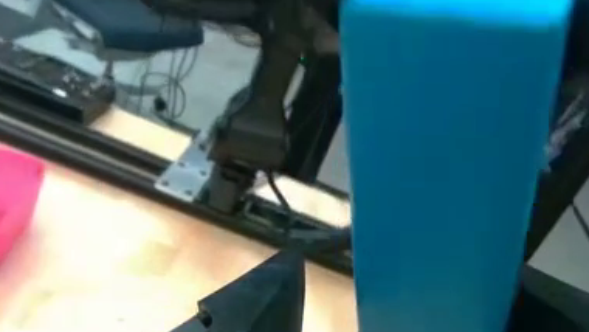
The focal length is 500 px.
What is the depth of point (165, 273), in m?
0.531
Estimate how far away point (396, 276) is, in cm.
7.8
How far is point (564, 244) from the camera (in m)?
2.790
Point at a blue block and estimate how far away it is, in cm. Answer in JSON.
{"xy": [451, 25], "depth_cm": 5.2}
